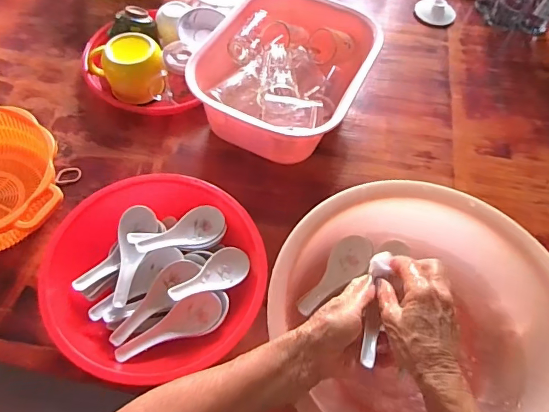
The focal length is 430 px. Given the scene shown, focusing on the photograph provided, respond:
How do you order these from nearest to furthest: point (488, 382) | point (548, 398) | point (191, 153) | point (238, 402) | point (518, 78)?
point (238, 402), point (548, 398), point (488, 382), point (191, 153), point (518, 78)

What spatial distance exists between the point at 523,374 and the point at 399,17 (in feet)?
2.203

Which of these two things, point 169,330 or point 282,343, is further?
point 169,330

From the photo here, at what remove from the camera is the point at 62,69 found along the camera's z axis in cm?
74.0

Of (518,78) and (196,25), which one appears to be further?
(518,78)

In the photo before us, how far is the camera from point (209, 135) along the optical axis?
69.8cm

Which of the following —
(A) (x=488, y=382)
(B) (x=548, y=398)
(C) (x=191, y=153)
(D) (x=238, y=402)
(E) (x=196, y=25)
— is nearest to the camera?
(D) (x=238, y=402)

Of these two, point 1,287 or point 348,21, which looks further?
point 348,21

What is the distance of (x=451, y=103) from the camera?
2.527ft

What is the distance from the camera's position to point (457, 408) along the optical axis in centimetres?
36.0

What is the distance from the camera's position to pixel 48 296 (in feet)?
1.549

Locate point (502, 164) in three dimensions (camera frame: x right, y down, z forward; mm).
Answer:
(356, -65, 705)

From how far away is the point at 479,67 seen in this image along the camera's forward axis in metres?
0.826

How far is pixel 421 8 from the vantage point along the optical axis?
0.904m

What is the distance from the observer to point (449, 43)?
84.9 cm

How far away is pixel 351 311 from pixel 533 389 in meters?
0.234

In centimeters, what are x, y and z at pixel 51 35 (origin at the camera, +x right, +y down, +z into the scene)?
(-42.0, -32.1, 79.4)

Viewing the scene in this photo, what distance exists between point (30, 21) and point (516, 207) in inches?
36.13

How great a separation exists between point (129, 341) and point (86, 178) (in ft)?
0.892

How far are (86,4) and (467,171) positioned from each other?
789mm

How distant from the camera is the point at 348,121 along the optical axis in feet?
2.434

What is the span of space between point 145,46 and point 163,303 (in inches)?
16.08

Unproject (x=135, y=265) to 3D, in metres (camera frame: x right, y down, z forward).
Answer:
(-0.169, 0.072, 0.517)
